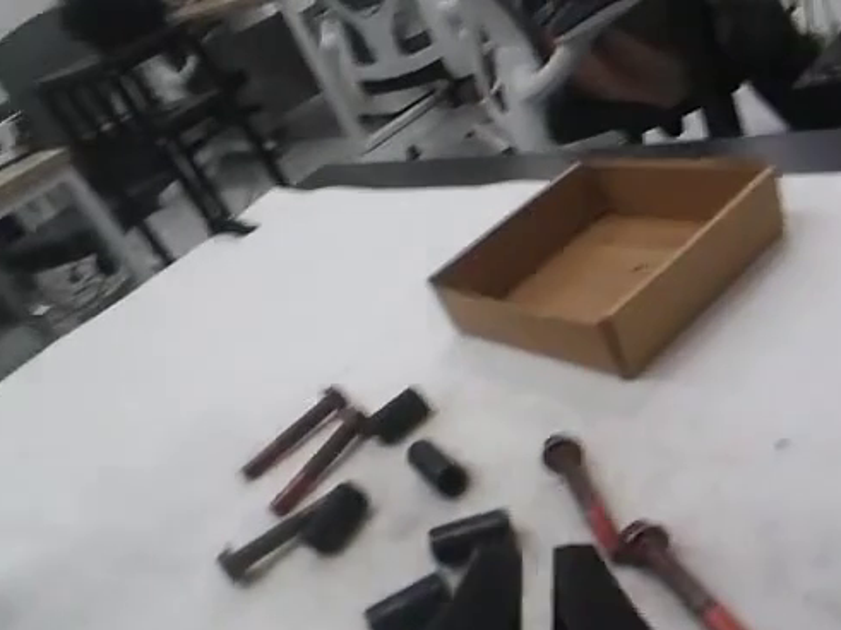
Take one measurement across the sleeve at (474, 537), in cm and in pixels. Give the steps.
Physical size ~ 3.5 cm
Opposite edges: (430, 552), (510, 526)
Apparent size = sqrt((510 - 430)**2 + (552 - 526)**2) = 84 px
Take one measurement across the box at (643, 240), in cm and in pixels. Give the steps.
Physical size ~ 17.2 cm
Opposite edges: (509, 345), (749, 159)
Apparent size = sqrt((749 - 509)**2 + (345 - 159)**2) = 304 px
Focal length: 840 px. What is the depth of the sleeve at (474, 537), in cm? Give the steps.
Depth = focal length * physical size / apparent size = 840 * 3.5 / 84 = 35.0 cm
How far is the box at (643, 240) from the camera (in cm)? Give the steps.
Depth = focal length * physical size / apparent size = 840 * 17.2 / 304 = 47.5 cm
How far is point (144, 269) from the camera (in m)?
1.888
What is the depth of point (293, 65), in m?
4.485
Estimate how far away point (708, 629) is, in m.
0.284
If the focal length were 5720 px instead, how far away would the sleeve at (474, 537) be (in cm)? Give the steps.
Depth = focal length * physical size / apparent size = 5720 * 3.5 / 84 = 238.3 cm
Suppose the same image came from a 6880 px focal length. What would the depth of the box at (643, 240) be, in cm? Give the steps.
Depth = focal length * physical size / apparent size = 6880 * 17.2 / 304 = 389.3 cm
